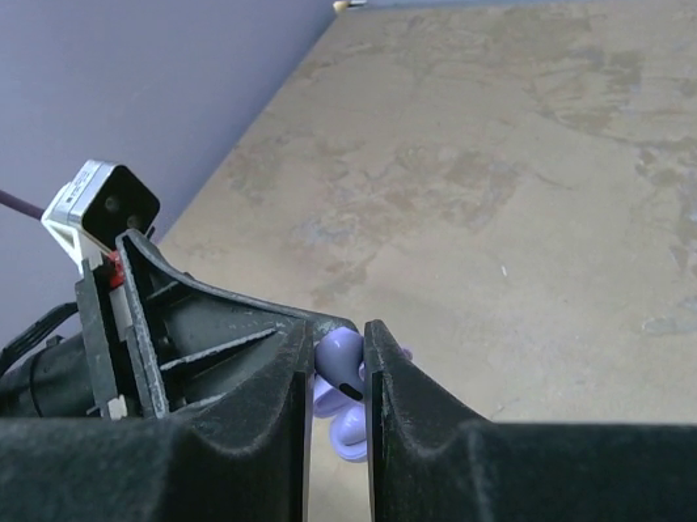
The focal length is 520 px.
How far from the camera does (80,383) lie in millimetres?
214

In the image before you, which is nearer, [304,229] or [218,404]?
[218,404]

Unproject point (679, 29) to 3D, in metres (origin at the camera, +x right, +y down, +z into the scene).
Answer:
(0.293, -0.205, 0.459)

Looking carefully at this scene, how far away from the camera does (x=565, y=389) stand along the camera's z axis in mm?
335

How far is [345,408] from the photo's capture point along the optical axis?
0.208 meters

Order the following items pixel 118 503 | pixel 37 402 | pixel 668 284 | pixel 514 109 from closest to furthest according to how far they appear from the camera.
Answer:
pixel 118 503 → pixel 37 402 → pixel 668 284 → pixel 514 109

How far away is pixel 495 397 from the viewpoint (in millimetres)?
352

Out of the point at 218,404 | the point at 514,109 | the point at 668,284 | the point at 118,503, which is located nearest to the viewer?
the point at 118,503

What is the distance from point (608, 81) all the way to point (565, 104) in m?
0.041

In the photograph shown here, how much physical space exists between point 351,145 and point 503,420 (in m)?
0.347

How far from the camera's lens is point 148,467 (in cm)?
3.3

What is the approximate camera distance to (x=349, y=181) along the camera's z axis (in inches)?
21.46

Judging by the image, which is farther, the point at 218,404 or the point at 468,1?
the point at 468,1

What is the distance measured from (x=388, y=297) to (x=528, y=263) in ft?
0.383

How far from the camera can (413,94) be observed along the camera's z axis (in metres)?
0.577

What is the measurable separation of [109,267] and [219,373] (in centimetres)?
7.4

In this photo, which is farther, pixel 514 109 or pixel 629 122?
pixel 514 109

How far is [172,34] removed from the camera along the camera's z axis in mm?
630

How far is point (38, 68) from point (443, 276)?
469 mm

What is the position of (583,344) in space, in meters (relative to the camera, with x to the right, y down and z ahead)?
(0.159, 0.057, 0.346)

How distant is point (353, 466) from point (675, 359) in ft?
0.739

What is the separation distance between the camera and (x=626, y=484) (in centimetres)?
3.1

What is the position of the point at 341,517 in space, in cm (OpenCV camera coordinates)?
(-0.5, 18.0, 35.3)
